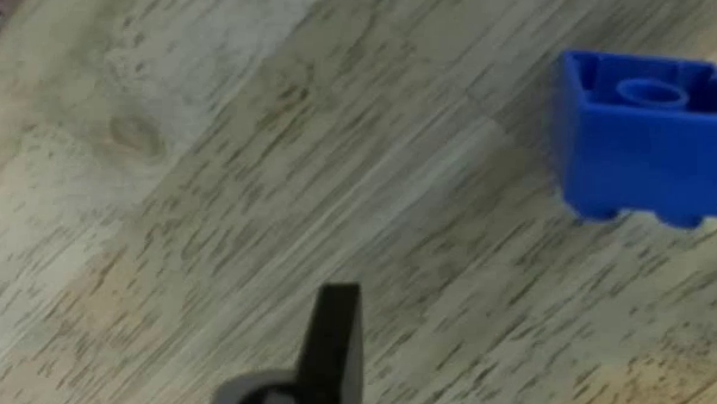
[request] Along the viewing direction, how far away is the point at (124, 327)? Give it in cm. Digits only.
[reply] 21.9
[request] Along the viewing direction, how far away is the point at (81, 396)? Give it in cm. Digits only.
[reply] 23.0
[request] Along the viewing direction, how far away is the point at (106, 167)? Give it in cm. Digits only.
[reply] 19.9
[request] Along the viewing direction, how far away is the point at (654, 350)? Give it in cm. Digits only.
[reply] 20.6
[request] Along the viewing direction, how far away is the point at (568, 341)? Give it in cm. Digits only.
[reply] 20.7
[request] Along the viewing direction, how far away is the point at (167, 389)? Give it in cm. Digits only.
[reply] 22.7
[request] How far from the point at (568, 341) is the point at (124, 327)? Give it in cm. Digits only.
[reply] 10.8
